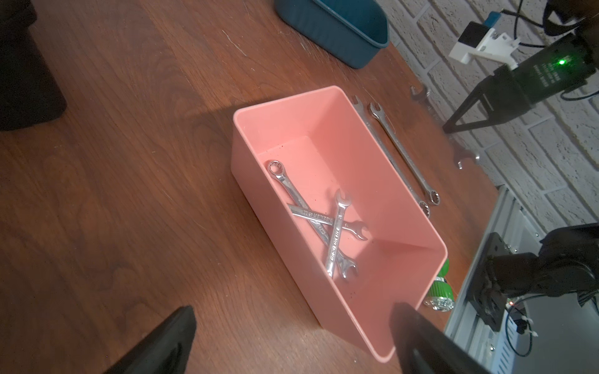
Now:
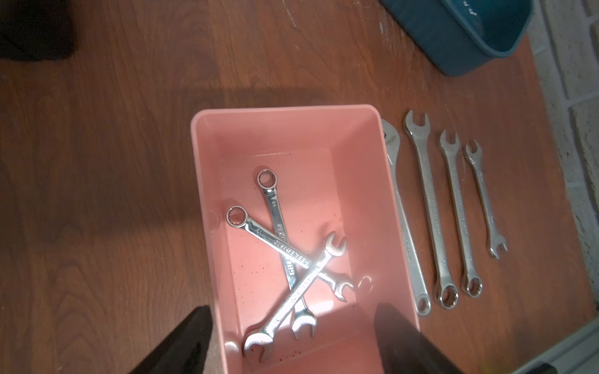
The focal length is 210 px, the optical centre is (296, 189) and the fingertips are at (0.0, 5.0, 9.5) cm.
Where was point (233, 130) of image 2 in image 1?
[251, 127]
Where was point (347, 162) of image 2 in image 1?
[327, 137]
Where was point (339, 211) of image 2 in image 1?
[333, 177]
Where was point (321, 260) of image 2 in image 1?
[340, 213]
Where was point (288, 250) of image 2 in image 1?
[314, 215]
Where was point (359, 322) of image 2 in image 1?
[383, 249]
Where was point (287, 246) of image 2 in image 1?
[312, 213]
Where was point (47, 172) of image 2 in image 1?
[78, 225]
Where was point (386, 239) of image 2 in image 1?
[381, 179]
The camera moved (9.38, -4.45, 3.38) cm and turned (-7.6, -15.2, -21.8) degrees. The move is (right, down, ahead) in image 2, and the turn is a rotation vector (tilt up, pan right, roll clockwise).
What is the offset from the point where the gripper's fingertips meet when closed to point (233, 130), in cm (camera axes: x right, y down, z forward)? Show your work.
Same point in image 1: (251, 127)
Lens distortion: small
With the camera's turn undone = (251, 127) rotated by (7.6, 15.2, 21.8) degrees = (338, 94)
Shift in x = 338 - 233 = 105 px
Pixels from centre = 338 - 296 = 42 px
Depth = (focal length * move right - pixels from centre * move ahead) / shift = (210 * 9.38 - 42 * 3.38) / 105 = (1969.8 - 141.96) / 105 = 1827.84 / 105 = 17.4 cm
Right of the camera ~ -5.2 cm
Down from the camera ~ -4.6 cm
Offset = (right, down, depth) - fingertips = (-5.2, -4.6, 17.4) - (0.0, 5.0, 9.5) = (-5.2, -9.6, 7.9) cm
Between the fingers? no
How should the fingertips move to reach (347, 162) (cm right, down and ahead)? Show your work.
Same point in image 1: (327, 137)
Lens distortion: small
With the camera's turn undone = (327, 137) rotated by (7.6, 15.2, 21.8) degrees = (415, 129)
Shift in x = 415 - 347 = 68 px
Pixels from centre = 415 - 296 = 119 px
Depth = (focal length * move right - pixels from centre * move ahead) / shift = (210 * 9.38 - 119 * 3.38) / 68 = (1969.8 - 402.22) / 68 = 1567.58 / 68 = 23.1 cm
Right of the camera ~ 5.6 cm
Down from the camera ~ -2.7 cm
Offset = (right, down, depth) - fingertips = (5.6, -2.7, 23.1) - (0.0, 5.0, 9.5) = (5.6, -7.7, 13.6) cm
Between the fingers? no
